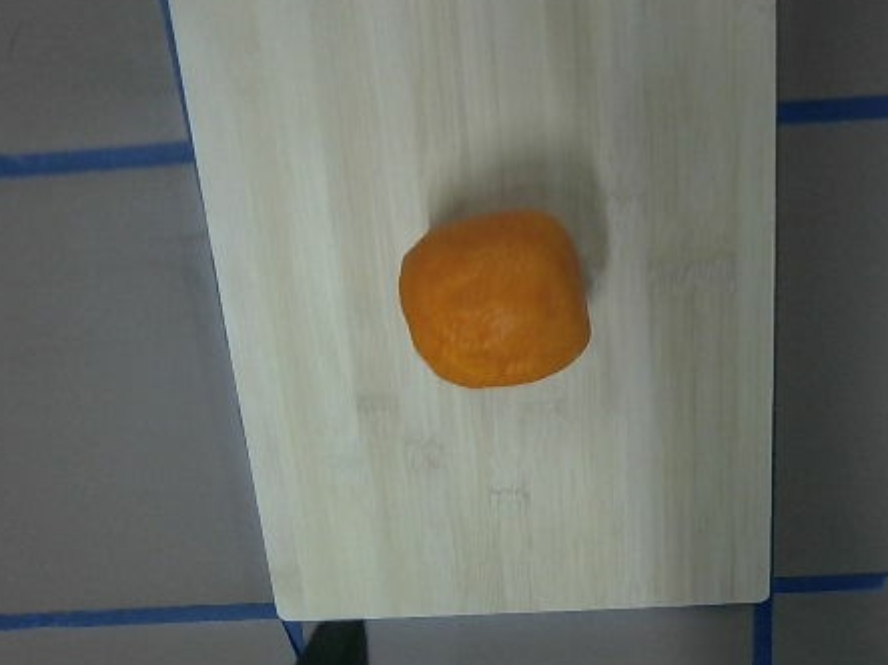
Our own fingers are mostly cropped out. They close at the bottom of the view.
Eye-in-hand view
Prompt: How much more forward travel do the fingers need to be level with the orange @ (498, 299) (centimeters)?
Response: 19

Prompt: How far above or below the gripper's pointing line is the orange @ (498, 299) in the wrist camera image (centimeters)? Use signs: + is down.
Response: -4

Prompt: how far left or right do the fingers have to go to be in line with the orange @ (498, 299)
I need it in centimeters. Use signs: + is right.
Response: -4

